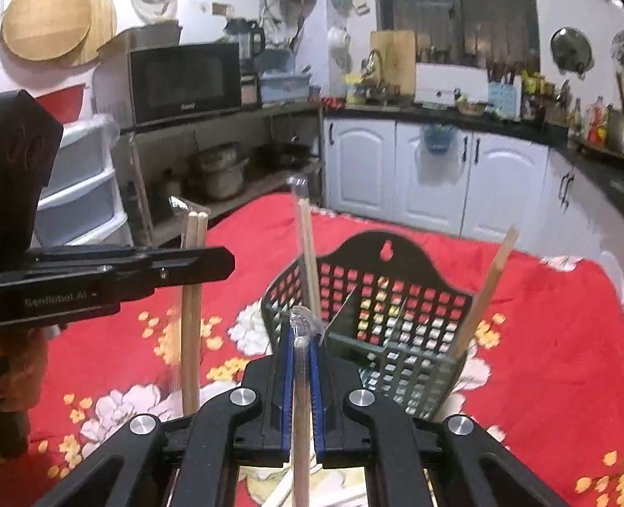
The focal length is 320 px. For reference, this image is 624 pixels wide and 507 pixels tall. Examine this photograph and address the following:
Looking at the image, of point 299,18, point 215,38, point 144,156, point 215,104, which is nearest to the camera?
point 215,104

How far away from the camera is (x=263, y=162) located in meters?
1.727

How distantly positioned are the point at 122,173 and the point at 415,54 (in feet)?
6.132

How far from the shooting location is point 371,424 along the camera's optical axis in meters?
0.070

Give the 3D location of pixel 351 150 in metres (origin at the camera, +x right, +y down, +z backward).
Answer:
(0.226, -0.579, -1.738)

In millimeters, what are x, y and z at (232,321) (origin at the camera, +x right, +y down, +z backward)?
(-105, 89, -408)

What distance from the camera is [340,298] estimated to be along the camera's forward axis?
1.066 feet

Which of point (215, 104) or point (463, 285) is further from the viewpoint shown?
point (215, 104)

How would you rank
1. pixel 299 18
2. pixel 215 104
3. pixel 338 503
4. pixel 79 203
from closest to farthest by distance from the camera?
1. pixel 338 503
2. pixel 79 203
3. pixel 215 104
4. pixel 299 18

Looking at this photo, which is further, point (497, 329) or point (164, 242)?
point (164, 242)

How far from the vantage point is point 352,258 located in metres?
0.296

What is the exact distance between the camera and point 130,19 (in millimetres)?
928

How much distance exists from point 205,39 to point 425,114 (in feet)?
3.892

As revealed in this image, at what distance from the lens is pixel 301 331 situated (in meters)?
0.110

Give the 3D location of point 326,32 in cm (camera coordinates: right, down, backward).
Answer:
(10.3, -141.4, -169.8)

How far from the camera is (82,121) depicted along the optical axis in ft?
2.242

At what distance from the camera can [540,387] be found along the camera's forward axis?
0.267m

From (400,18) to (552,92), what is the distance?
1.168 meters

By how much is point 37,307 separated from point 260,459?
9.9 cm

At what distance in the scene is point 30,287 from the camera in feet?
0.279

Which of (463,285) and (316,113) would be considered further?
(316,113)

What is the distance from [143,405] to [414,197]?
65.24 inches
